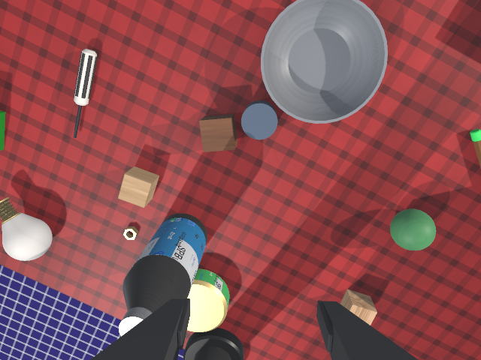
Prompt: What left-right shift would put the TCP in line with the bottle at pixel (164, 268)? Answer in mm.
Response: 83 millimeters left

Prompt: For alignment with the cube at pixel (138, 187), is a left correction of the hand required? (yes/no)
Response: yes

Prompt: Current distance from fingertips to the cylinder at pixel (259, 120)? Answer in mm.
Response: approximately 257 millimeters

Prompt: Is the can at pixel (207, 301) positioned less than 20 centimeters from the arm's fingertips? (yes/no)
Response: no

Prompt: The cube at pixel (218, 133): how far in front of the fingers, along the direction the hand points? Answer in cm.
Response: approximately 25.2 centimeters

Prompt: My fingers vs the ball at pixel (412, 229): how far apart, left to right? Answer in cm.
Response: 19.0 centimeters right

